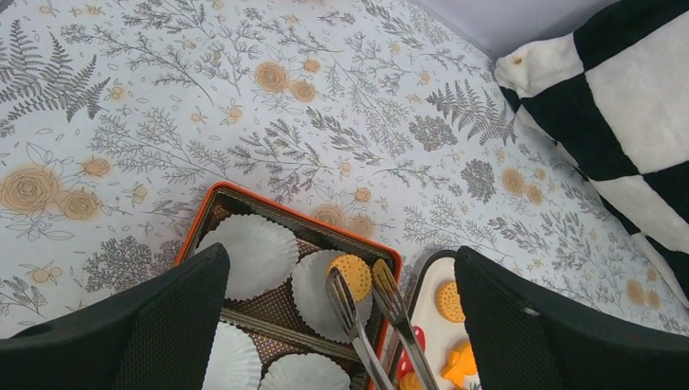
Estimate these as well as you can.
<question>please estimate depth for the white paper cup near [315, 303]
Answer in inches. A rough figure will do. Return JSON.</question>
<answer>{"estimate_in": 16}</answer>
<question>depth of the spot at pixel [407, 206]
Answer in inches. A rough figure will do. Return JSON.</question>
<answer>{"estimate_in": 20}</answer>
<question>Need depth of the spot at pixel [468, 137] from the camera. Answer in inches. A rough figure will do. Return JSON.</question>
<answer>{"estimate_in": 22}</answer>
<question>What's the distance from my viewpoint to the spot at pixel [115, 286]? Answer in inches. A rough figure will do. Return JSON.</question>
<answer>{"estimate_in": 14}</answer>
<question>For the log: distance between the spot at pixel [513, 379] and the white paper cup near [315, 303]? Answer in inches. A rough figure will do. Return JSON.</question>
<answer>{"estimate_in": 13}</answer>
